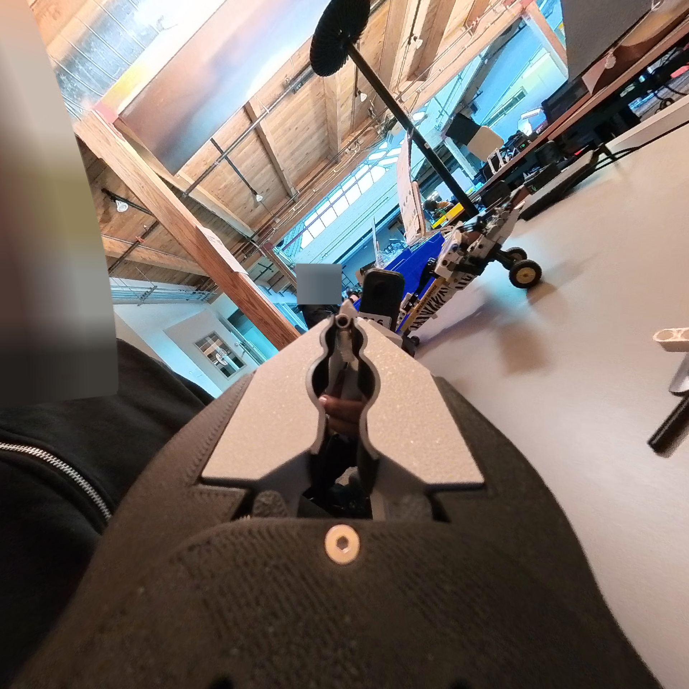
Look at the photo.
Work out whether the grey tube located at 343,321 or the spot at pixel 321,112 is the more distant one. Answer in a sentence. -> Between the grey tube located at 343,321 and the spot at pixel 321,112, the more distant from the lens is the spot at pixel 321,112.
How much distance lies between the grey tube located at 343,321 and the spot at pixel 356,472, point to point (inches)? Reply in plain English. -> Straight-line distance, the grey tube located at 343,321 to the spot at pixel 356,472: 8.5 inches.
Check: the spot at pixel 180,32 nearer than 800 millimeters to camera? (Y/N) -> N.
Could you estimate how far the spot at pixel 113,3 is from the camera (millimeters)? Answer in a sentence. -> The camera sees the spot at pixel 113,3 at a depth of 1467 millimeters.
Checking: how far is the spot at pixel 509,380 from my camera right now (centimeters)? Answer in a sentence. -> The distance between the lens and the spot at pixel 509,380 is 21.6 centimeters.
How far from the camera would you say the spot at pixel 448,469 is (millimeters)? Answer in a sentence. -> The spot at pixel 448,469 appears at a camera distance of 66 millimeters.
